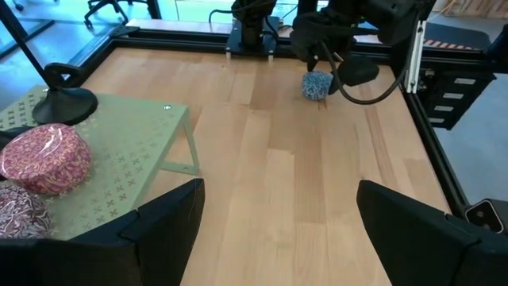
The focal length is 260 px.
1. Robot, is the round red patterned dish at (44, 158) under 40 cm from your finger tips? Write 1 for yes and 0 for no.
1
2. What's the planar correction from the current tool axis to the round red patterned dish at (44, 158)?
18.9 cm left; 2.8 cm down
